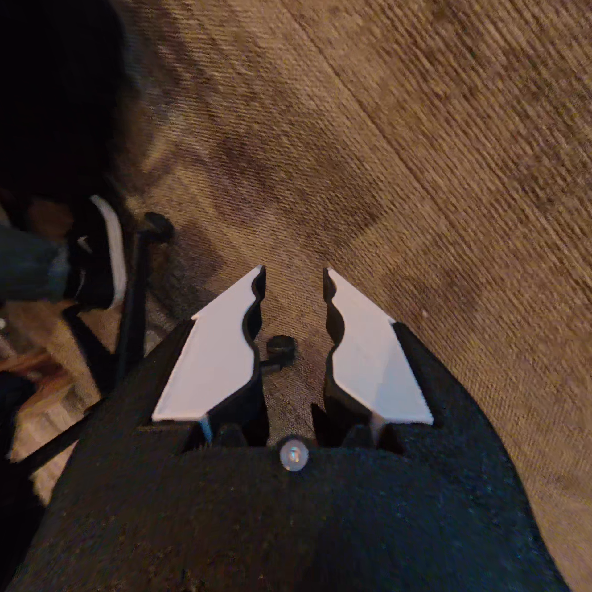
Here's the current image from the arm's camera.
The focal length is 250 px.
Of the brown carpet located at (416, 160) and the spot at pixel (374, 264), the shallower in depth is the brown carpet located at (416, 160).
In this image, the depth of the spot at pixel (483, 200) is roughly 0.33 m.
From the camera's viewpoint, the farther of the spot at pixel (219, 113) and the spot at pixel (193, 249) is the spot at pixel (193, 249).
